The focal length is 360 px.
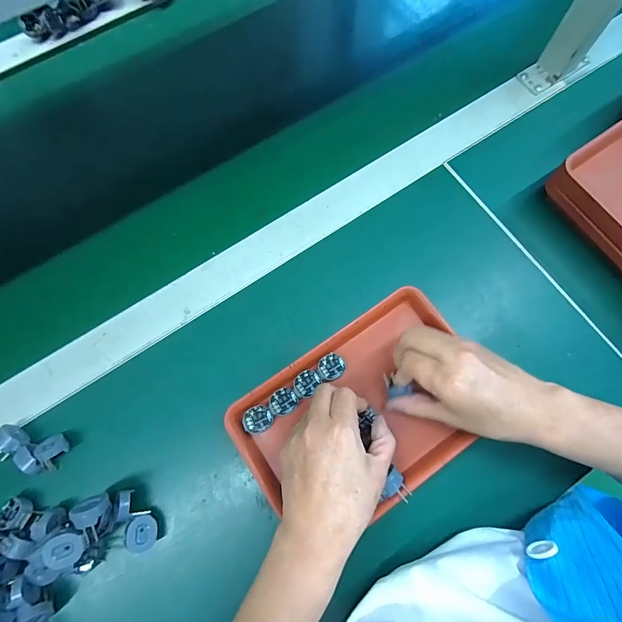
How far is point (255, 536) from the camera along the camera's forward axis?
33.0cm

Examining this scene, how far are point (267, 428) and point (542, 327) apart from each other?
30.8cm

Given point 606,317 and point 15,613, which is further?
point 606,317

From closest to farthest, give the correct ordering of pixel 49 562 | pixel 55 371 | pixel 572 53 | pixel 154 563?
pixel 49 562 < pixel 154 563 < pixel 55 371 < pixel 572 53

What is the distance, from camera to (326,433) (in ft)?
0.914

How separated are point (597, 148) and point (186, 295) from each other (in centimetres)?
46.4

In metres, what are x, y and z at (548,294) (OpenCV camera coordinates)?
(0.262, -0.019, 0.396)

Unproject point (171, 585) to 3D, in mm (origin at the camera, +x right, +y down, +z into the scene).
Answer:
(-126, 246, 323)

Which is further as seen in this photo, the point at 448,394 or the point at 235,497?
the point at 235,497

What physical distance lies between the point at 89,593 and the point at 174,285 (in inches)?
11.56

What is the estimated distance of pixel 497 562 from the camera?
0.842ft

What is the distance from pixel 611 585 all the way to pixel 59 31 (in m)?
0.822

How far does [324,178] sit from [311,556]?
44.9 cm

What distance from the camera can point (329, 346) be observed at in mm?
364

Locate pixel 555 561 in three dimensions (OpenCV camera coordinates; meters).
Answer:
(0.162, 0.166, 0.239)

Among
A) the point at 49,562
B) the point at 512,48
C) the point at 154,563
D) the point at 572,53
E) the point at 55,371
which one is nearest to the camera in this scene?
the point at 49,562

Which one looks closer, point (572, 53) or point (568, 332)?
point (568, 332)

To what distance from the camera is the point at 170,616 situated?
316mm

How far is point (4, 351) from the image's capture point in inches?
16.84

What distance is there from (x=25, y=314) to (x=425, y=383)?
46.7 cm

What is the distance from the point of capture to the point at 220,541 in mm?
332

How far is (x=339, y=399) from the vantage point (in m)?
0.309

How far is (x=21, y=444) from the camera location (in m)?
0.334
